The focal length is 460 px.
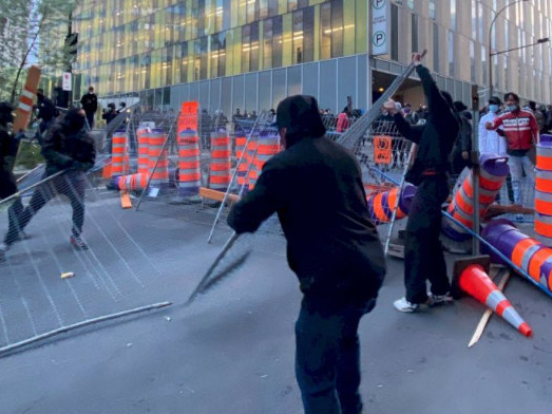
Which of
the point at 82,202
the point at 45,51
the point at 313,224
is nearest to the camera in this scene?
the point at 313,224

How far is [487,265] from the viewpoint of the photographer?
4.47m

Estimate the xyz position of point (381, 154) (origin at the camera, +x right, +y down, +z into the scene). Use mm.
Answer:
(1497, -746, 6618)

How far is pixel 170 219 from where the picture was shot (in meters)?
7.86

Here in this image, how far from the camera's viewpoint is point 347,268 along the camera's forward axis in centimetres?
217

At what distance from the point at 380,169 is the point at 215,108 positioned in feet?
90.9

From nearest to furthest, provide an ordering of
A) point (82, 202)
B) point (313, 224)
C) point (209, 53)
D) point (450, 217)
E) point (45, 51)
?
point (313, 224) < point (450, 217) < point (82, 202) < point (45, 51) < point (209, 53)

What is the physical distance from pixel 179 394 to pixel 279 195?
1598 millimetres

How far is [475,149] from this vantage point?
14.5 ft

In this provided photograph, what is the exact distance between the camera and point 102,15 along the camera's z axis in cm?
4500

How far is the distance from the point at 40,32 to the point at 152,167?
9.66 meters

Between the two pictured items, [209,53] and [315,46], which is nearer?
[315,46]

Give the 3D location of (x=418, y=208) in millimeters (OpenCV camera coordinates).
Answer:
(1229, 14, 4039)

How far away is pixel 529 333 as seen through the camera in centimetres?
365

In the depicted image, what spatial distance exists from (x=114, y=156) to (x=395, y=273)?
23.3ft

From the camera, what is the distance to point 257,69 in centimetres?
3057

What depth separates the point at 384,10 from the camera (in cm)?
2499

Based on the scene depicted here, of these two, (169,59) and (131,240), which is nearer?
(131,240)

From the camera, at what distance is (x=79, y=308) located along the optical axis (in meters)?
4.20

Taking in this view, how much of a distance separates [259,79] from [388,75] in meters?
8.43

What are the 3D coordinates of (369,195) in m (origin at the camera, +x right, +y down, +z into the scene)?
(1.27, -0.15, 6.33)

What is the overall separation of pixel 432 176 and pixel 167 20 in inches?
1489
